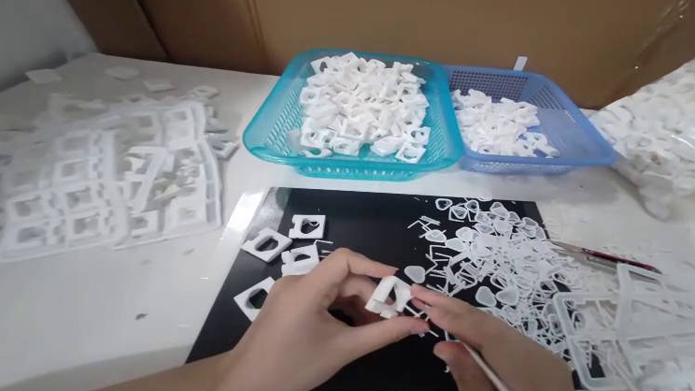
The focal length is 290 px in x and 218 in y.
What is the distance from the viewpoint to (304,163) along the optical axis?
0.963 feet

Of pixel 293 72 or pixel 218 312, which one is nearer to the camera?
pixel 218 312

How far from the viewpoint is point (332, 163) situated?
289 mm

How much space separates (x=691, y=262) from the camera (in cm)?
24.8

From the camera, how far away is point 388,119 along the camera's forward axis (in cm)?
34.7

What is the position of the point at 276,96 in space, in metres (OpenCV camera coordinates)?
(-0.078, -0.147, 0.336)

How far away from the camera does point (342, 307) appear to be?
0.745 ft

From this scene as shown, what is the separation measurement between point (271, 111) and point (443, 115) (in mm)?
191

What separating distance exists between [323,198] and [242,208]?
0.08m

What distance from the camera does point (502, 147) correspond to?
1.111 feet

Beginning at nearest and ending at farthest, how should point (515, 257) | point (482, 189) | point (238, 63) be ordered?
point (515, 257) → point (482, 189) → point (238, 63)

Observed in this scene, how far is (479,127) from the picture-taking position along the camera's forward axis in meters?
0.35

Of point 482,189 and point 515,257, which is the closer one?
point 515,257

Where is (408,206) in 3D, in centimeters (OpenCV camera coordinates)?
(6.6, 1.5, 31.1)

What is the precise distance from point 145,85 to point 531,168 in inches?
21.25

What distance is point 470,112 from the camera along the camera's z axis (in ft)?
1.23

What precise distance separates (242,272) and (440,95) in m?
0.33

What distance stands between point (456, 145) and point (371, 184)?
10.9cm

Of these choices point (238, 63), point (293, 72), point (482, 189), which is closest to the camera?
point (482, 189)

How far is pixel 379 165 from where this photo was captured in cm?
28.5

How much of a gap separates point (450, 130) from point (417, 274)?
0.656 ft

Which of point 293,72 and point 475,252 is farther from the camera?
point 293,72

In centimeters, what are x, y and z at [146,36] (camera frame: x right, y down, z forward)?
(-29.4, -31.8, 48.1)
